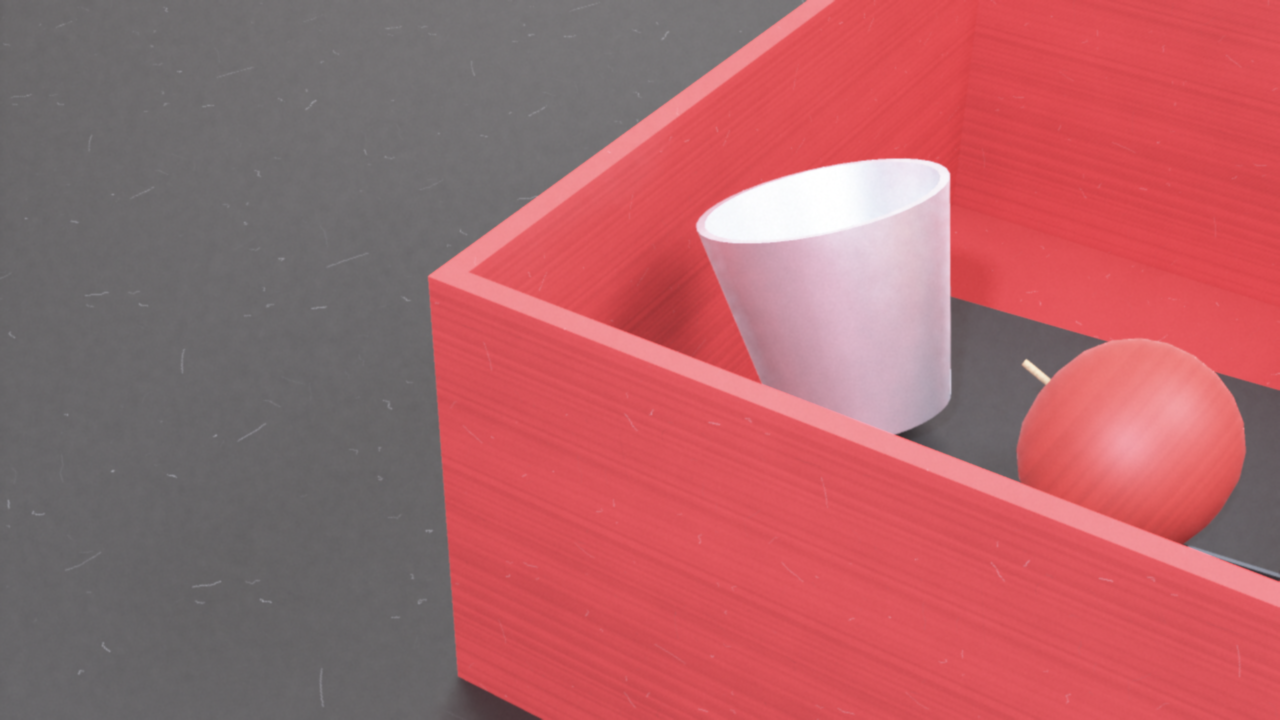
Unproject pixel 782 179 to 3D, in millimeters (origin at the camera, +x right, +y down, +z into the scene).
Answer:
(50, -64, 636)

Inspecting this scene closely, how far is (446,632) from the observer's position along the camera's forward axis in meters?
0.659

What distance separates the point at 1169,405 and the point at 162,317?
1.547 ft

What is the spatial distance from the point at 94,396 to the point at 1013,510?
1.496ft

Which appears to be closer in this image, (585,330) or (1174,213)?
(585,330)

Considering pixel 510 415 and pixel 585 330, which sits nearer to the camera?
pixel 585 330

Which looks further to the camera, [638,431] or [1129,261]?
[1129,261]

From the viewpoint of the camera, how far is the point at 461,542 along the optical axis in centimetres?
59.9

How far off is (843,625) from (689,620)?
0.057m

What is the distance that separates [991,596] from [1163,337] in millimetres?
367

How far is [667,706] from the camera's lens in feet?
1.906

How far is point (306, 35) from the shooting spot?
1.059m

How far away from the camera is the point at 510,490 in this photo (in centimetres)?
57.1

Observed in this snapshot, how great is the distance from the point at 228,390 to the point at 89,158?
0.751ft

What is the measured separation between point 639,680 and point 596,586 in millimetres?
37

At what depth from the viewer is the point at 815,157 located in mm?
736

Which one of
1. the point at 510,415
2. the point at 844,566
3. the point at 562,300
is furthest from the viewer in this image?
the point at 562,300

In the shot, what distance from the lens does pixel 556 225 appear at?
0.578 metres

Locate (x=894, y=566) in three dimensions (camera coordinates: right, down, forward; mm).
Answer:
(70, 56, 492)

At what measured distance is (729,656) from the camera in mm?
551

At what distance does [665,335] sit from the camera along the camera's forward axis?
673 mm

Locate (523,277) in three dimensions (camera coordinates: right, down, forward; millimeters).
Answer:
(-37, -26, 572)

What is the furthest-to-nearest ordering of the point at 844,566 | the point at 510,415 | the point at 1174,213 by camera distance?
the point at 1174,213 > the point at 510,415 > the point at 844,566
